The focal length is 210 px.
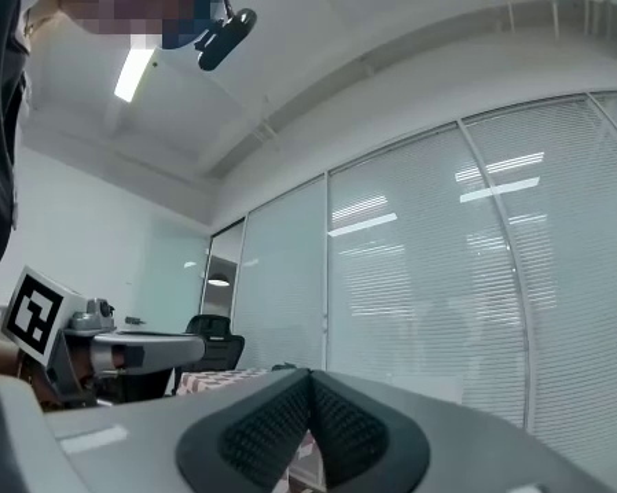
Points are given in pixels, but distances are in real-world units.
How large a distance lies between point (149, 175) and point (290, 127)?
2.065 meters

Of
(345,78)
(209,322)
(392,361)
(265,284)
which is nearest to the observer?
(392,361)

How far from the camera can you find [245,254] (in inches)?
85.94

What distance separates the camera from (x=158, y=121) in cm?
232.2

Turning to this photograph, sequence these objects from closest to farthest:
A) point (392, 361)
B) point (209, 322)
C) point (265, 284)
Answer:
point (392, 361), point (209, 322), point (265, 284)

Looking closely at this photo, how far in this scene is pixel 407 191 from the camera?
4.186 ft

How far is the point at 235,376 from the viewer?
3.611 ft

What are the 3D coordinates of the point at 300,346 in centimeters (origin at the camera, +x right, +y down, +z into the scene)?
(-5.9, 70.7, 135.1)

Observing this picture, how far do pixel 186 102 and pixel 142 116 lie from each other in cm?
70.1

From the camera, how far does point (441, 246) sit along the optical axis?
1.025m

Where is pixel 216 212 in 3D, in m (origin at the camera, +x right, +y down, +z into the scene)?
(-1.447, -0.560, 3.109)

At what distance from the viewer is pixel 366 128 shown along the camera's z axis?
5.642 feet

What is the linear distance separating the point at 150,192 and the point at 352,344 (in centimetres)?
304.6

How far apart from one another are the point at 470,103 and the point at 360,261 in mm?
1476

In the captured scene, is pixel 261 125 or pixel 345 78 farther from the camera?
pixel 261 125

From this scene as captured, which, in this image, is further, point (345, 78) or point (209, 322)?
point (345, 78)

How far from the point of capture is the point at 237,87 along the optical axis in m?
2.047

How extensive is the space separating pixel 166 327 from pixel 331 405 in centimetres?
288.0

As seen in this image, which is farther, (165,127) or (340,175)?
(165,127)

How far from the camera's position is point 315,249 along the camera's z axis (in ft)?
5.218

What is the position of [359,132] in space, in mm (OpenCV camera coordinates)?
(456, -1043, 1750)

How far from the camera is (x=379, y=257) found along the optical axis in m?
1.239

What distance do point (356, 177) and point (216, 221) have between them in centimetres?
224.1
